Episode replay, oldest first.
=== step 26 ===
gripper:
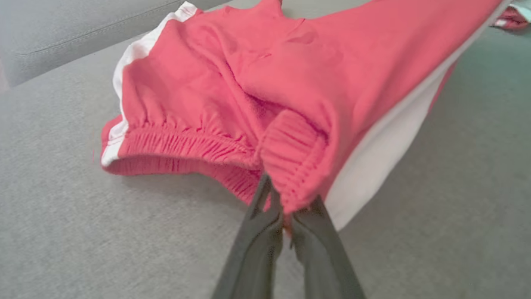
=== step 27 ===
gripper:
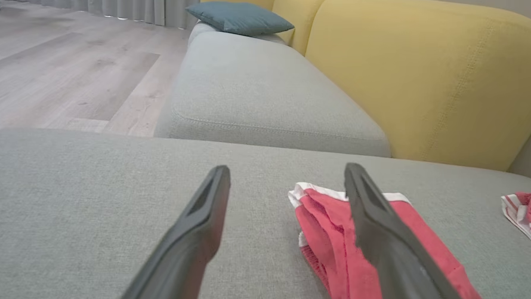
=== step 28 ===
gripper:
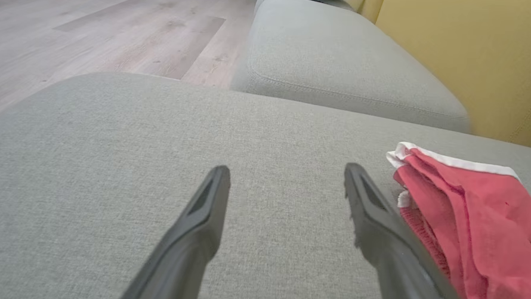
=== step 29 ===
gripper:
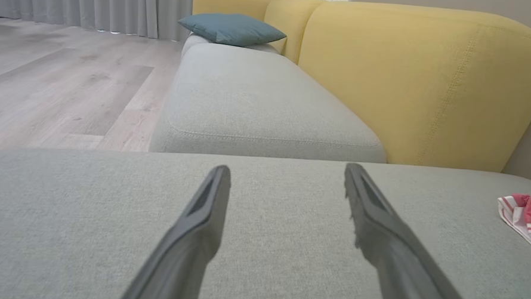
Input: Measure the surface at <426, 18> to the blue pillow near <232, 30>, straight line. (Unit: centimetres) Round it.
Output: Roughly 113 cm in a straight line.
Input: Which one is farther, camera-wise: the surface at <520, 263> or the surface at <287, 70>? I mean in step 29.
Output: the surface at <287, 70>
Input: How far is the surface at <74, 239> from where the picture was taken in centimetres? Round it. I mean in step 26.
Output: It's 19 cm away.
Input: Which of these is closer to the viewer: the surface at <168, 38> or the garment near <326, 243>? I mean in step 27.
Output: That's the garment near <326, 243>.
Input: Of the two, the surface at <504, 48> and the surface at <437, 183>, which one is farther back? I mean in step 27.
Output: The surface at <504, 48> is further.
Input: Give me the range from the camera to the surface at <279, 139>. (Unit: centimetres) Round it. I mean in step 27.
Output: 64 cm or so.
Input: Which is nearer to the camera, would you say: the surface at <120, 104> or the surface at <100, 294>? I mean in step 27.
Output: The surface at <100, 294> is nearer.
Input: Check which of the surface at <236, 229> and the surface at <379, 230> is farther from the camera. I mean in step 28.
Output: The surface at <236, 229>.
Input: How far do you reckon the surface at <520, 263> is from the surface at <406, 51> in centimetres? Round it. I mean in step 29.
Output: approx 59 cm
